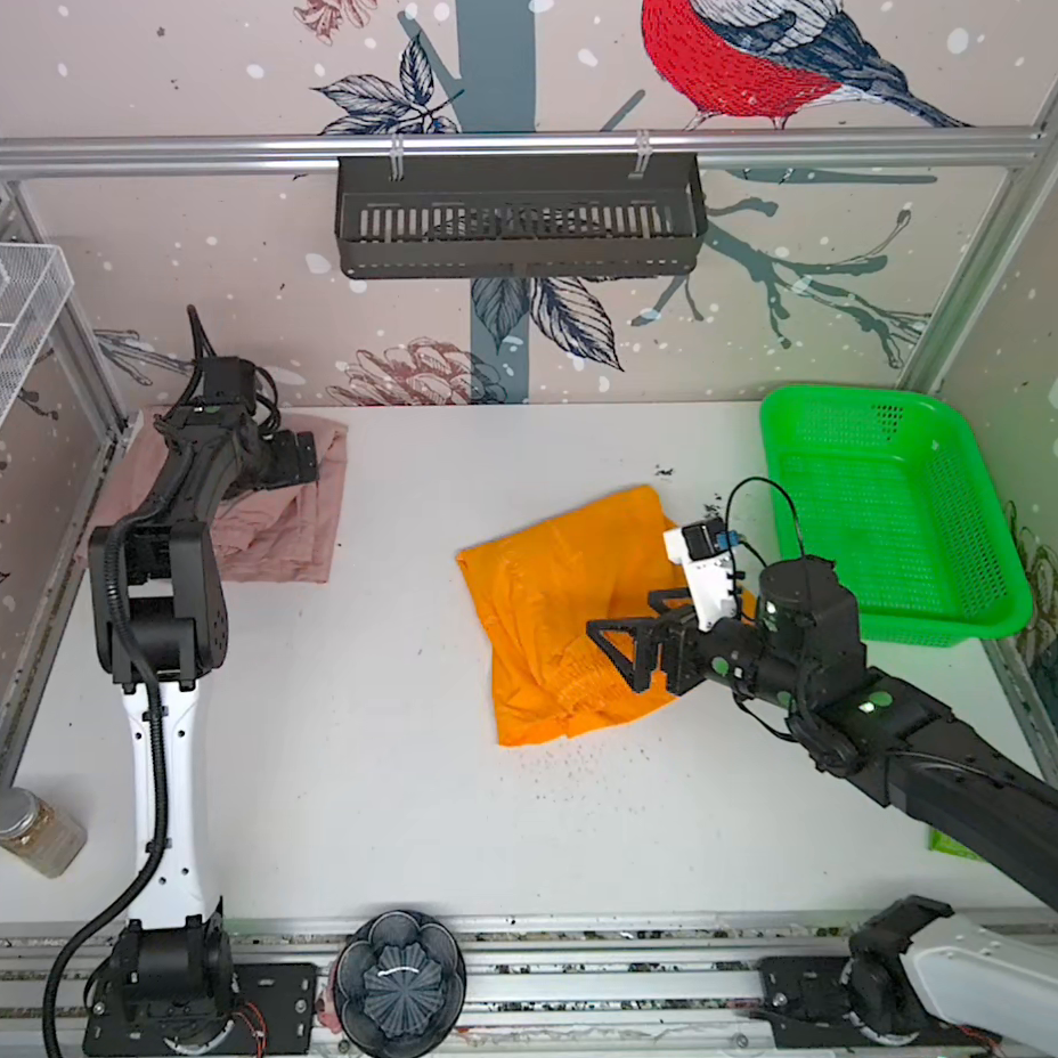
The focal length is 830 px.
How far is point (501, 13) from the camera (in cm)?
86.7
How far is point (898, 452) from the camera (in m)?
1.136
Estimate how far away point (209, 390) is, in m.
0.910
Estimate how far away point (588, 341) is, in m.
1.195
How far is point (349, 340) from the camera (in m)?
1.175
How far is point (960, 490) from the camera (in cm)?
104.8
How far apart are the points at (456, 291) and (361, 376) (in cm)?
20.4
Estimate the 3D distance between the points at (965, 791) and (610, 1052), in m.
0.411
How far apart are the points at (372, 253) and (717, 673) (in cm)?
56.5
